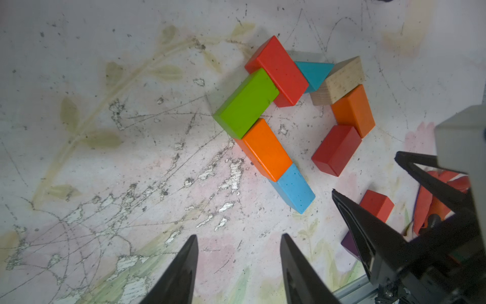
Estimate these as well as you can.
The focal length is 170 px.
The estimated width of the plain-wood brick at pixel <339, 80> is 3.4 cm.
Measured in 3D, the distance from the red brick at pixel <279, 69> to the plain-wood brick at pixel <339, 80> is 8.2 cm.
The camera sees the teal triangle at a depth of 18.1 cm.
